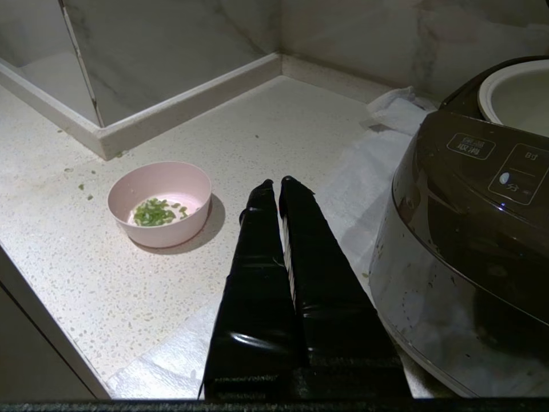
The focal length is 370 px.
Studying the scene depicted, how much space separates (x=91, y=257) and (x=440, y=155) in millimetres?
361

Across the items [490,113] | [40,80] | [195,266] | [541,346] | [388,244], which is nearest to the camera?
[541,346]

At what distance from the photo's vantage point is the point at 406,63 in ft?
2.013

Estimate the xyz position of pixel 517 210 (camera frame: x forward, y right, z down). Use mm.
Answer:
(180, 114, 2)

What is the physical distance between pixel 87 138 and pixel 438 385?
53.3cm

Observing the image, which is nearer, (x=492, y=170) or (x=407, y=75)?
(x=492, y=170)

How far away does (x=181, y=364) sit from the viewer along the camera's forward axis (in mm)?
306

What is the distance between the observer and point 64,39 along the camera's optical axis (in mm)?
450

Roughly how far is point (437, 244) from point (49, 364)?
74.8 centimetres

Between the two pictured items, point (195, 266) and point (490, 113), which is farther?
point (195, 266)

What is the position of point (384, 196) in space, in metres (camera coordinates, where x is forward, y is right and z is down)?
(0.471, 0.136, -0.012)

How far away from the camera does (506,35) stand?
0.511 meters

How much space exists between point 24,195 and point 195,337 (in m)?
0.329

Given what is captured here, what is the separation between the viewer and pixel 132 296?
362mm

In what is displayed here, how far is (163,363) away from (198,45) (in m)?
0.489

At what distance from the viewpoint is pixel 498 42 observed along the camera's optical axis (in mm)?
520

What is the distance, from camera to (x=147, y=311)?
349mm

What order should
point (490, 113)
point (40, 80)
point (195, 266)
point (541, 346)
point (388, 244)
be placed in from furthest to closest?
point (40, 80) > point (195, 266) > point (490, 113) > point (388, 244) > point (541, 346)

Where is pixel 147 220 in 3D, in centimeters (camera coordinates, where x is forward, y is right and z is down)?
(43.2, -15.4, 1.8)

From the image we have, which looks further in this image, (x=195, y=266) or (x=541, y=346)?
(x=195, y=266)

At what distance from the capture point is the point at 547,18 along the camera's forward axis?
476 millimetres

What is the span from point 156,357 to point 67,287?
0.133m

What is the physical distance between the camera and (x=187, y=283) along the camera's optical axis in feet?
1.227
